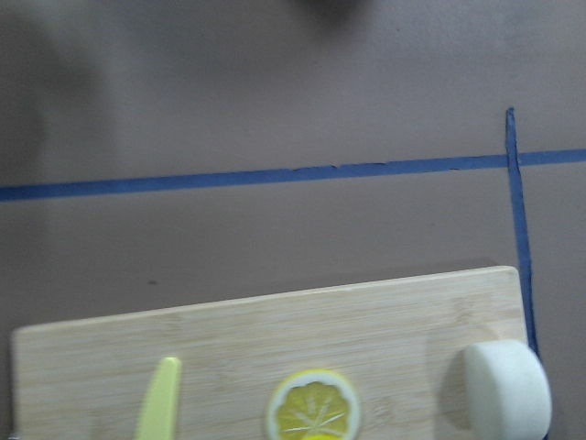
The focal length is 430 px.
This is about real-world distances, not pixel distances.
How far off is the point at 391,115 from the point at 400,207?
0.069 m

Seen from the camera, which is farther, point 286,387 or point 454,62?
point 454,62

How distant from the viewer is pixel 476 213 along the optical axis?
31.4cm

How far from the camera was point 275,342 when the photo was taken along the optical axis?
0.903ft

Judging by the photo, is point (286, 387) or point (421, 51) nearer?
point (286, 387)

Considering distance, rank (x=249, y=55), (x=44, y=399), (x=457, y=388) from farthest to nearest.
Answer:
(x=249, y=55) → (x=457, y=388) → (x=44, y=399)

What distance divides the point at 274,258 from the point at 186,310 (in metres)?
0.067

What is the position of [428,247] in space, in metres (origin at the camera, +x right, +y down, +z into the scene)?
(0.097, 0.018, 0.307)

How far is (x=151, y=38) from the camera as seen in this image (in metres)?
0.301

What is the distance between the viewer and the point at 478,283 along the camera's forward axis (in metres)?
0.293

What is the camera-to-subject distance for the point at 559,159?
1.064 feet

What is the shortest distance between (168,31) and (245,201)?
133 millimetres

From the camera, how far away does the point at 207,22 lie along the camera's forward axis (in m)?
0.306

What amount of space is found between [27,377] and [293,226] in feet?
0.622

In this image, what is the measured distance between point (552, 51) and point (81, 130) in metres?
0.358

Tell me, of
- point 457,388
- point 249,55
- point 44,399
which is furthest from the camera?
point 249,55

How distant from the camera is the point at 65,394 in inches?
10.12

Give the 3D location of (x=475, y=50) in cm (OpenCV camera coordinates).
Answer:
(14.0, -13.2, 32.6)

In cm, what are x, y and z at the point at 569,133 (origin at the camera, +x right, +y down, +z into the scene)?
(21.3, -6.9, 32.7)

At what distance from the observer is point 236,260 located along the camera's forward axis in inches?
11.48

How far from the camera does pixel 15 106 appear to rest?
0.286 metres

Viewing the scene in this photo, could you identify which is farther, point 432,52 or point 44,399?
point 432,52

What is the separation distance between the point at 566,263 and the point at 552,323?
46mm
